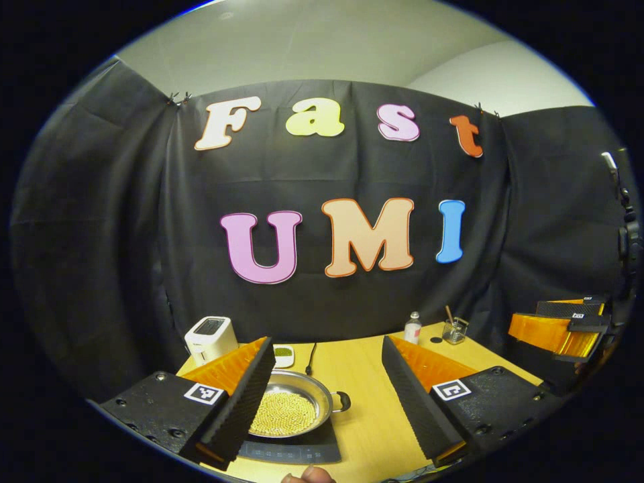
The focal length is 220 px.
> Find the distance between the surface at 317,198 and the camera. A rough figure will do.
About 0.74 meters from the camera.
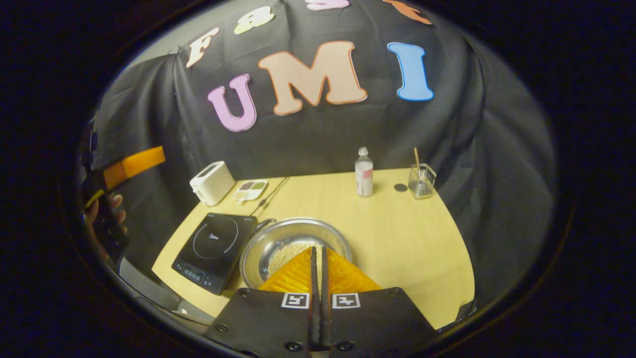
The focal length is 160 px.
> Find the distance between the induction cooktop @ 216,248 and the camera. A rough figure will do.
About 0.37 meters from the camera.
